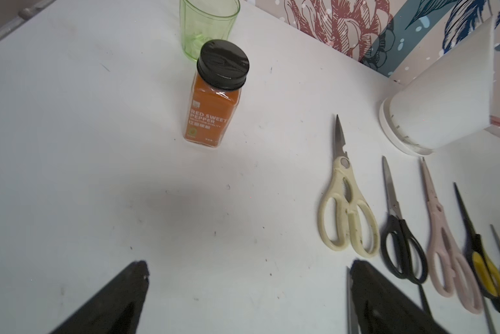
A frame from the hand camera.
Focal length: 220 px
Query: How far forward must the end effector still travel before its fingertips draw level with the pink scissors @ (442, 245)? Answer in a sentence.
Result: Depth-wise, along the approach, the pink scissors @ (442, 245) lies in front of the fingers by 15.1 cm.
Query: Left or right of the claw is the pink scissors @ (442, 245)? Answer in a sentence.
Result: For alignment with the pink scissors @ (442, 245), the direction of travel is right.
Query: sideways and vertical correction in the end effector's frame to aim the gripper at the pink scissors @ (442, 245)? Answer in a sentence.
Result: The alignment correction needed for the pink scissors @ (442, 245) in the tool frame is 27.0 cm to the right and 16.6 cm down.
